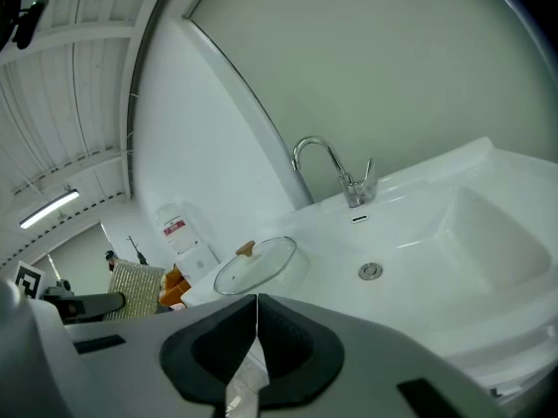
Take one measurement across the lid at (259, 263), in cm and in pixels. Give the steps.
Actual size ~ 28.6 cm
Edges: (214, 290), (294, 244)
Apparent size = sqrt((294 - 214)**2 + (290 - 244)**2) = 92 px
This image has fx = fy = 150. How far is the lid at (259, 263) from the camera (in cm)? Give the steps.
Distance = focal length * actual size / apparent size = 150 * 28.6 / 92 = 46.6 cm
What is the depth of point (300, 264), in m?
0.52
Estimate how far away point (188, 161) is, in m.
0.98
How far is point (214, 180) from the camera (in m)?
0.89
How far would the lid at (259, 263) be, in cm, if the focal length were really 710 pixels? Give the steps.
Distance = focal length * actual size / apparent size = 710 * 28.6 / 92 = 220.7 cm
